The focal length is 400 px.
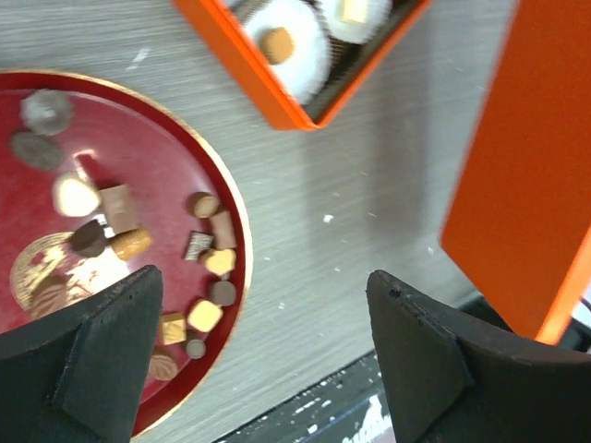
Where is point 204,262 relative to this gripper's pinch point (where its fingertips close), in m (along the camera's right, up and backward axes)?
(-0.069, -0.018, -0.201)

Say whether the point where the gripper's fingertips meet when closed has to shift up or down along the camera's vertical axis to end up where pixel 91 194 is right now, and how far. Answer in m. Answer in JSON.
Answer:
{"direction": "up", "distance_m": 0.039}

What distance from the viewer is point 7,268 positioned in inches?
10.93

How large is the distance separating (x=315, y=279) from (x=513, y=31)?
0.944 ft

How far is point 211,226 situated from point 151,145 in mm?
84

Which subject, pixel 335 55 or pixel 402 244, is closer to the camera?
pixel 335 55

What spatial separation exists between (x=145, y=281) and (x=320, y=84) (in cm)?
29.7

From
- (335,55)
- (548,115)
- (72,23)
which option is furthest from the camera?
(335,55)

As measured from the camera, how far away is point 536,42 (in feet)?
1.013

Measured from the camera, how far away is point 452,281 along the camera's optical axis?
1.910 ft

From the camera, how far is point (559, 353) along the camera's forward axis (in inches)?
2.68

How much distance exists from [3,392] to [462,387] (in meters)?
0.078

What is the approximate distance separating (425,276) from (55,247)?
443mm

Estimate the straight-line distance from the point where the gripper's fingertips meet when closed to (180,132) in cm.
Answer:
20.3

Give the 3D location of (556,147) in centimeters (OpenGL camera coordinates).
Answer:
(18.9, 5.4, -30.1)

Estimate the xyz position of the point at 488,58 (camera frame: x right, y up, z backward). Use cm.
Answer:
(25.1, 21.3, -53.7)

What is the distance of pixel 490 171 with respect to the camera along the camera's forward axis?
1.182 ft

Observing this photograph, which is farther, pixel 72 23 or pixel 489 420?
pixel 72 23

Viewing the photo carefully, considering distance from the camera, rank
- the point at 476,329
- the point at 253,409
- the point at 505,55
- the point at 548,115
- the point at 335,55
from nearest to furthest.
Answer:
the point at 476,329 → the point at 548,115 → the point at 505,55 → the point at 335,55 → the point at 253,409

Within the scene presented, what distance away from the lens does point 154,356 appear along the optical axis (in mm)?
338

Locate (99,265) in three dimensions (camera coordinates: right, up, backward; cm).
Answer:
(-15.9, -3.6, -31.2)

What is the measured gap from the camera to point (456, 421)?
0.254 ft

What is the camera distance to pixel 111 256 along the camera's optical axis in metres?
0.316

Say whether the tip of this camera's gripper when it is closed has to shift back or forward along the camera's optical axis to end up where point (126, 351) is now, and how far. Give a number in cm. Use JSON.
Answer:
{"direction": "back", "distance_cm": 4.0}

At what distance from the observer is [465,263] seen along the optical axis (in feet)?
1.311

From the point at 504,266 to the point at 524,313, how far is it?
4.1 centimetres

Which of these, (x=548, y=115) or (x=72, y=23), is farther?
(x=548, y=115)
